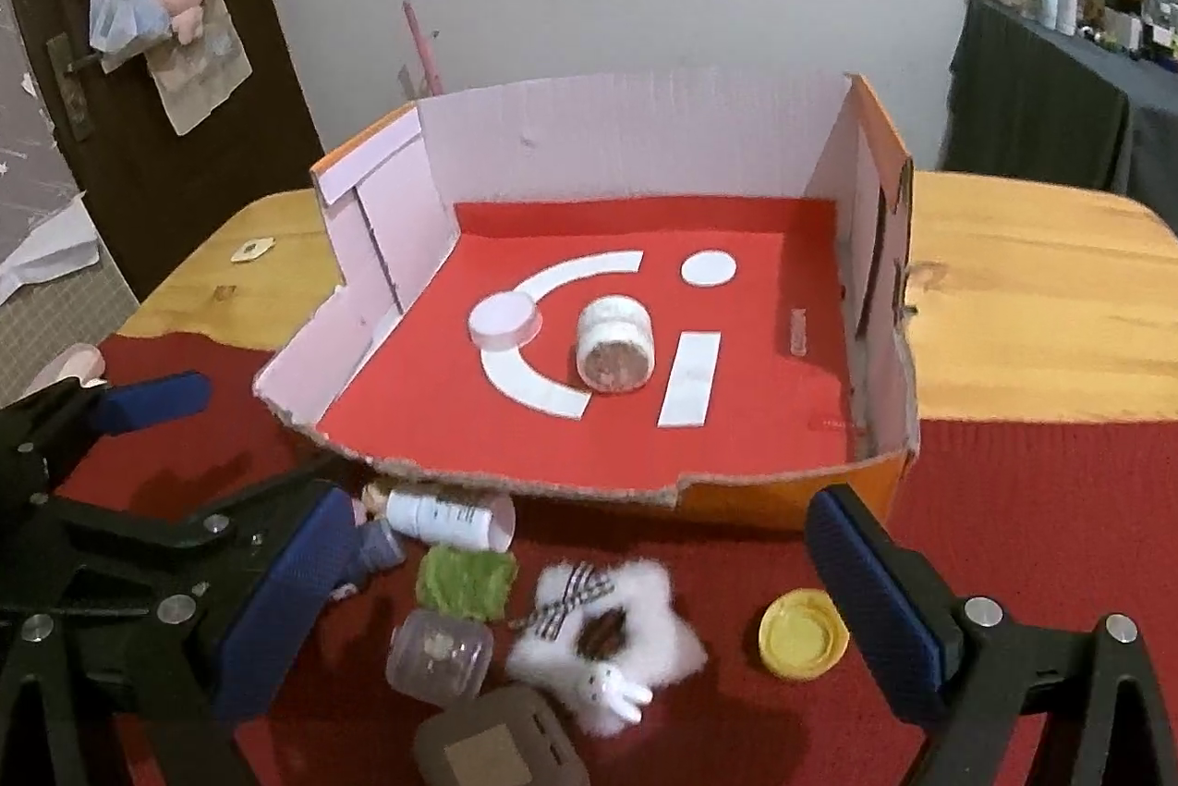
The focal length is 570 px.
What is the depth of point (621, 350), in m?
0.25
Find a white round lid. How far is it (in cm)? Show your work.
Pixel: (503, 319)
Endpoints: (470, 333), (537, 309)
Apparent size = sqrt((537 - 470)**2 + (333 - 309)**2) = 71 px
Physical size ~ 3.8 cm
Depth = focal length * physical size / apparent size = 570 * 3.8 / 71 = 30.5 cm
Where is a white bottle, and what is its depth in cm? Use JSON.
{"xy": [450, 517], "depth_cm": 20.1}
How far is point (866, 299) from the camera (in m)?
0.25
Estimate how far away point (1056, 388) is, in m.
0.21
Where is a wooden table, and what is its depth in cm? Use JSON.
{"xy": [1060, 301], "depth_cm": 25.5}
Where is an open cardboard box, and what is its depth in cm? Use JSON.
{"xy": [627, 127], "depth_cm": 32.7}
